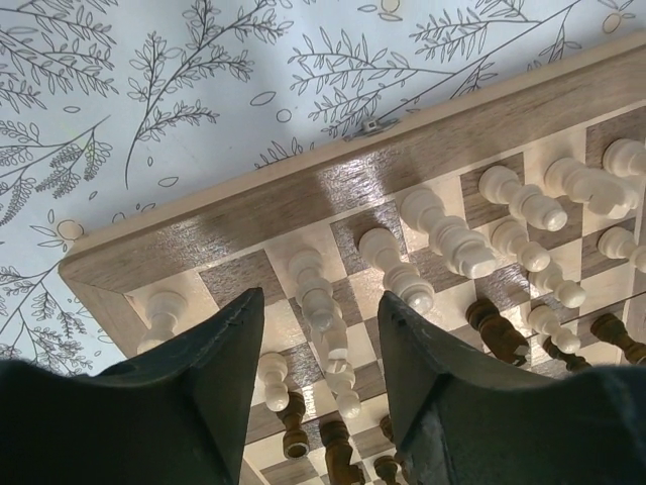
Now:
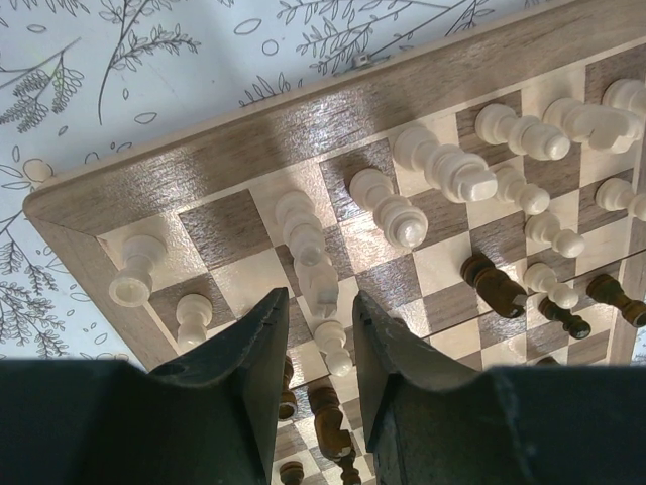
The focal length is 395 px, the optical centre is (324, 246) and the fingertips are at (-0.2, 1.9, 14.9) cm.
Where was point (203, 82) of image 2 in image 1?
[221, 148]
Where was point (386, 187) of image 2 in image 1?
[394, 250]
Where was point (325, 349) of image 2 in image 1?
[336, 390]
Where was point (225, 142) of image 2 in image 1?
[243, 209]
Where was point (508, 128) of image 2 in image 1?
[509, 194]
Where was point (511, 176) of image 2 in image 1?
[514, 231]
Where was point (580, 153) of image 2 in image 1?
[582, 207]
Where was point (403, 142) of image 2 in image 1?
[409, 205]
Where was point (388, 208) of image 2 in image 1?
[397, 276]
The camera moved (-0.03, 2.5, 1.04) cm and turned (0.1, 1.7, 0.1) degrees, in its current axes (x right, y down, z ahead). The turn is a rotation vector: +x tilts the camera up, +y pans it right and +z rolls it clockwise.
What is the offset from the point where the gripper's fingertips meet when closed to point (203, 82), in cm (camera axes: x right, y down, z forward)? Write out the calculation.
In image 1: (221, 148)
Lens distortion: small
Corrected for the turn = (221, 148) rotated by (-0.1, -1.7, -0.1) degrees = (208, 148)
Shift in y = 148 − 82 = 66 px
Pixels from centre = 148 − 246 = -98 px
Depth = (focal length × move down − pixels from centre × move ahead) ÷ shift = (395 × 2.5 − (-98) × 1.04) ÷ 66 = (987.5 − (-101.92)) ÷ 66 = 1089.42 ÷ 66 = 16.5 cm
Right of the camera = (x − centre x) × depth ÷ focal length = (203 − 324) × 16.5 ÷ 395 = -5.1 cm
Down from the camera = (y − centre y) × depth ÷ focal length = (82 − 246) × 16.5 ÷ 395 = -6.9 cm
From the fingertips = (right, down, depth) − fingertips = (-5.1, -6.9, 16.5) − (-0.2, 1.9, 14.9) = (-4.9, -8.8, 1.6) cm
Would closing now pinch that exact spot? no
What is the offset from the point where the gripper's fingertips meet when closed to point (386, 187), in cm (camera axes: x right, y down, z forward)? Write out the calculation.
In image 1: (394, 250)
Lens distortion: small
Corrected for the turn = (394, 250) rotated by (-0.1, -1.7, -0.1) degrees = (382, 251)
Shift in y = 251 − 187 = 64 px
Pixels from centre = 251 − 246 = 5 px
Depth = (focal length × move down − pixels from centre × move ahead) ÷ shift = (395 × 2.5 − 5 × 1.04) ÷ 64 = (987.5 − 5.2) ÷ 64 = 982.3 ÷ 64 = 15.3 cm
Right of the camera = (x − centre x) × depth ÷ focal length = (386 − 324) × 15.3 ÷ 395 = 2.4 cm
Down from the camera = (y − centre y) × depth ÷ focal length = (187 − 246) × 15.3 ÷ 395 = -2.3 cm
From the fingertips = (right, down, depth) − fingertips = (2.4, -2.3, 15.3) − (-0.2, 1.9, 14.9) = (2.6, -4.2, 0.4) cm
Would closing now pinch that exact spot? no
